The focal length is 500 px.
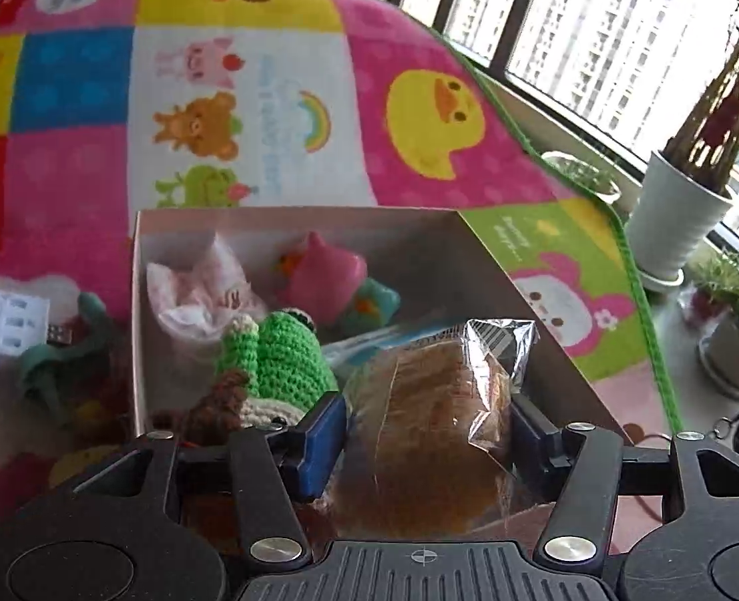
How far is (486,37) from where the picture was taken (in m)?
2.601

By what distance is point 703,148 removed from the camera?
1216 mm

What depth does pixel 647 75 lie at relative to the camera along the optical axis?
1.827m

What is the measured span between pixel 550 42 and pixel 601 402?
2583mm

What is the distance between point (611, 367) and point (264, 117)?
1.107ft

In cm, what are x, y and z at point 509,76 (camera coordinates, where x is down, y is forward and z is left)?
(-123.5, 247.5, -74.7)

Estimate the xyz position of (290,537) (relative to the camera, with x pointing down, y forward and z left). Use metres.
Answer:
(0.034, 0.066, 0.012)

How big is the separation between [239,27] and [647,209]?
4.626 feet

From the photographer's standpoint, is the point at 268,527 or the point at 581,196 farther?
the point at 581,196

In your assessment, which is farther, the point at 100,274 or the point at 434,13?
the point at 434,13

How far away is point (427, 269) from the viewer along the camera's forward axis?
12.87 inches

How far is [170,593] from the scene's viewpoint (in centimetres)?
5.3

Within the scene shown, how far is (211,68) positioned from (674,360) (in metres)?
1.442

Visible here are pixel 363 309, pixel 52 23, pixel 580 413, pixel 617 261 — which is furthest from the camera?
pixel 617 261

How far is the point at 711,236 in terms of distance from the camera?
1510mm

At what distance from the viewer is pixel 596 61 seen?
6.660 feet

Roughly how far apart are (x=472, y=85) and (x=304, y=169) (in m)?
0.227

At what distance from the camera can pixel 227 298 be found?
249 mm

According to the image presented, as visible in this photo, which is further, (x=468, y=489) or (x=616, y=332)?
(x=616, y=332)

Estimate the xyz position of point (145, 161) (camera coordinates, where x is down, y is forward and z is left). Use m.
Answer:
(-0.102, 0.340, 0.171)

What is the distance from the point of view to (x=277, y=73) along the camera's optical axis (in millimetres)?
395

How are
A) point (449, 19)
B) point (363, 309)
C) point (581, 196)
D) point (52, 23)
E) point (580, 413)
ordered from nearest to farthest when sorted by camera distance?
point (580, 413), point (363, 309), point (52, 23), point (581, 196), point (449, 19)

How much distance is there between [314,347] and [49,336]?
0.150 m
